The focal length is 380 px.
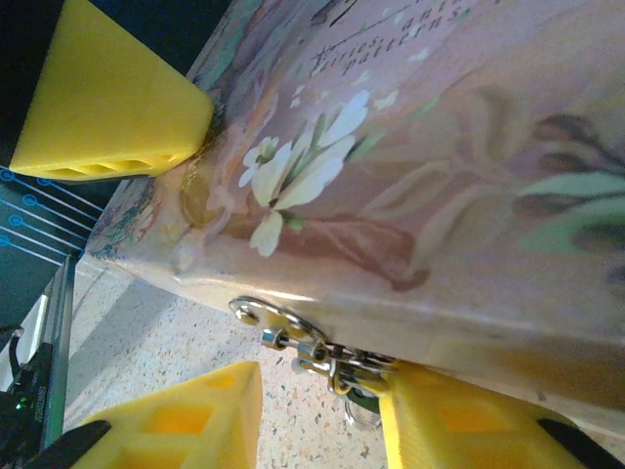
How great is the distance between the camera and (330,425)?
138 millimetres

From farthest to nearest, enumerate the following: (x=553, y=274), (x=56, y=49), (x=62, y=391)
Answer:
(x=62, y=391)
(x=56, y=49)
(x=553, y=274)

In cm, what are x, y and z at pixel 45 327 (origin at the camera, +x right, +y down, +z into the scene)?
(-34.5, 11.5, 48.6)

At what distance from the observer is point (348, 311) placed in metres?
0.060

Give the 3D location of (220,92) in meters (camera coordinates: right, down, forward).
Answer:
(-0.033, -0.052, 0.135)

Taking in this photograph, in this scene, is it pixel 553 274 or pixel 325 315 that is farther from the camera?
pixel 325 315

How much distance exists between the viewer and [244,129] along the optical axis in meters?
0.103

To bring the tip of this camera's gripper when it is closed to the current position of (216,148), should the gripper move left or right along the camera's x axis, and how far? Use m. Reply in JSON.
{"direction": "left", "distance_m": 0.030}

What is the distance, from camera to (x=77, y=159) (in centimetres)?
11.2

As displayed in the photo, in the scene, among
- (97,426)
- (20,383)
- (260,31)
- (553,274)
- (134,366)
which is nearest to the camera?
(553,274)

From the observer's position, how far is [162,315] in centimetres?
27.6

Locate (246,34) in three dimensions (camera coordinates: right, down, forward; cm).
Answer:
(-2.6, -7.9, 14.7)

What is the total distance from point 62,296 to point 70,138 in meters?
0.490

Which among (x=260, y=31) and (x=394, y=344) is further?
(x=260, y=31)

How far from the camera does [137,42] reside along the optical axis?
11.0 centimetres

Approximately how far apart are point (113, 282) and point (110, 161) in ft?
1.036

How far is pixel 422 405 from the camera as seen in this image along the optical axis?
0.069 m

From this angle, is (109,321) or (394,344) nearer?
(394,344)

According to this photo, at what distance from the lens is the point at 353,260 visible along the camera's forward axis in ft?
0.198

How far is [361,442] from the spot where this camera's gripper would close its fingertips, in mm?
50

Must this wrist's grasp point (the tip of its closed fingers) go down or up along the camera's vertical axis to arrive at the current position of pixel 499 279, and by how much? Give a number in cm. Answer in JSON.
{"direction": "up", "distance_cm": 3.0}

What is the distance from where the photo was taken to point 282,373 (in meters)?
0.167

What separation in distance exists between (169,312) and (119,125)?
187mm

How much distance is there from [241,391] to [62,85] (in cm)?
10.4

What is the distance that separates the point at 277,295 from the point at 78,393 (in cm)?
32.9

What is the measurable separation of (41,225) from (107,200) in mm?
99

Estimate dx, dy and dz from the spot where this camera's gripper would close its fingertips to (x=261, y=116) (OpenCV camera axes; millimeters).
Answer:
(-15, -66, 6)
